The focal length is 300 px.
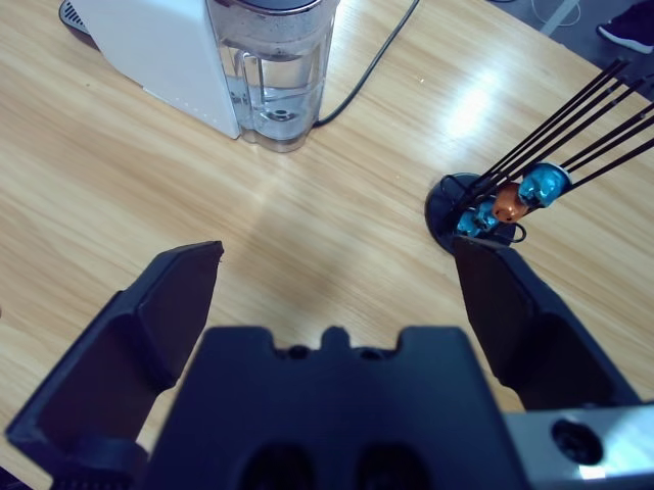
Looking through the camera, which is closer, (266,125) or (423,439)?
(423,439)

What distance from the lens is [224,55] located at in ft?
0.789

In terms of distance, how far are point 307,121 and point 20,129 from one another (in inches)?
12.37

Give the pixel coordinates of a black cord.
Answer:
[373, 61]

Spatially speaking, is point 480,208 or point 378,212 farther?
point 378,212

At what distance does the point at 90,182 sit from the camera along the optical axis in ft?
1.034

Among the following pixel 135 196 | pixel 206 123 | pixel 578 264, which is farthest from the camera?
pixel 578 264

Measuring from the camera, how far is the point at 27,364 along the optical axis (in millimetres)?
267

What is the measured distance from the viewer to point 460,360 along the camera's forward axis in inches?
2.11

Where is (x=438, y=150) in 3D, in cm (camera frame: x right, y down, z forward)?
(13.1, -13.7, 38.3)

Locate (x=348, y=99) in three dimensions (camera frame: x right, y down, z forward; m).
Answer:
(0.017, -0.199, 0.378)

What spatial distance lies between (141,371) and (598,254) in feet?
1.591

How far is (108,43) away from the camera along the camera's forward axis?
29.9 cm

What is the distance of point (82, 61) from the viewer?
1.137 ft

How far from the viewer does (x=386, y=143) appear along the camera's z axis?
375 mm

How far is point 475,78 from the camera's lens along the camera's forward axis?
1.373 feet

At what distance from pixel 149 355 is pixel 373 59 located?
17.58 inches

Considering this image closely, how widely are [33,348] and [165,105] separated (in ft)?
0.926
